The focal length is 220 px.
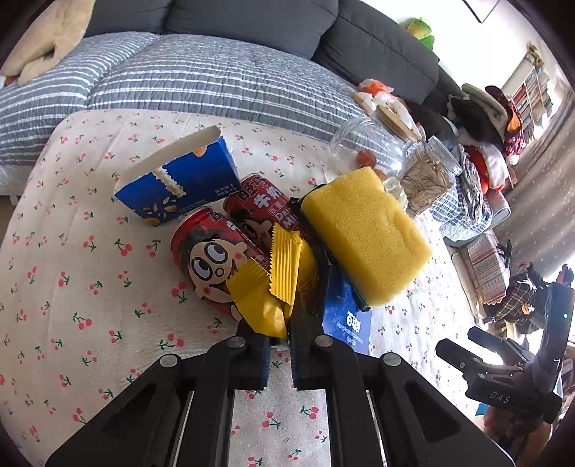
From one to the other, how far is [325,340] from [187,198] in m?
0.15

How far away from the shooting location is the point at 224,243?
0.490 feet

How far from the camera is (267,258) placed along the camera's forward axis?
16.1 centimetres

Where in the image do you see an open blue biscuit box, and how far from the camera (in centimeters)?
[180, 180], 14.5 centimeters

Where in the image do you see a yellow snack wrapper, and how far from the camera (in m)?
(273, 287), 0.093 m

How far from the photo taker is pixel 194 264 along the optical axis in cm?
14.2

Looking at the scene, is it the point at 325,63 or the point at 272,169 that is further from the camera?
the point at 325,63

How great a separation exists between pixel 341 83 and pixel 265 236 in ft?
2.23

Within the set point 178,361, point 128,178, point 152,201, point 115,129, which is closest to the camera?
point 178,361

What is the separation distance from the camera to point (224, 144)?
139mm

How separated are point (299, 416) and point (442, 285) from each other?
0.35 metres

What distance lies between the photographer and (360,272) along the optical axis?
0.12m

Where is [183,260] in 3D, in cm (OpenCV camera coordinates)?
(-7.0, 1.3, 14.6)

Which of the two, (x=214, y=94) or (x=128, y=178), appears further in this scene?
(x=214, y=94)

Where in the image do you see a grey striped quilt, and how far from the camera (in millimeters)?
(201, 75), 272 millimeters

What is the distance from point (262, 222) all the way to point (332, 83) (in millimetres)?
536

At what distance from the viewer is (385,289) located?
121mm

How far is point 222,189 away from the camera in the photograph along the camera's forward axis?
17.0 cm

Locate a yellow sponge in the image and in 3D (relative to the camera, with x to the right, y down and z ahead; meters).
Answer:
(363,234), at (0.050, -0.005, 0.129)

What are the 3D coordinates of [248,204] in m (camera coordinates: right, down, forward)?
(-0.028, -0.032, 0.182)

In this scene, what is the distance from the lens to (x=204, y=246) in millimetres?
142
